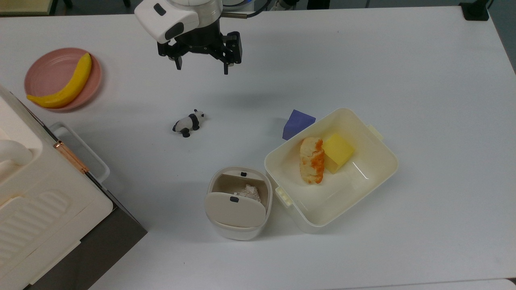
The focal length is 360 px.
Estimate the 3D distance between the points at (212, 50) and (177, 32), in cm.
11.7
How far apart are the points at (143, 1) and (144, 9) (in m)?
0.01
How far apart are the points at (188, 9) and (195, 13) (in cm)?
1.3
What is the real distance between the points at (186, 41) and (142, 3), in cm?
9.2
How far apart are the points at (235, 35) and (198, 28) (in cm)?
8.7
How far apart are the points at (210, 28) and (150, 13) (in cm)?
9.5
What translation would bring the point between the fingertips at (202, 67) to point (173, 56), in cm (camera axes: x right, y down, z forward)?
-4.6, -0.9, -4.7
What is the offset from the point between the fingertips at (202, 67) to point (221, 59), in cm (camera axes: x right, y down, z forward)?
4.4, -0.4, -5.3
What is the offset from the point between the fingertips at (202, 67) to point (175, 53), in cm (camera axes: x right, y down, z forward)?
-4.1, -1.3, -5.6
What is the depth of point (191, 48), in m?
0.63
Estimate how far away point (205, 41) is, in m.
0.59
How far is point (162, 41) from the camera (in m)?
0.52
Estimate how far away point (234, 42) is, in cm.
62.1
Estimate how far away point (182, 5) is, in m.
0.50
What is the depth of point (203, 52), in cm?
65.3
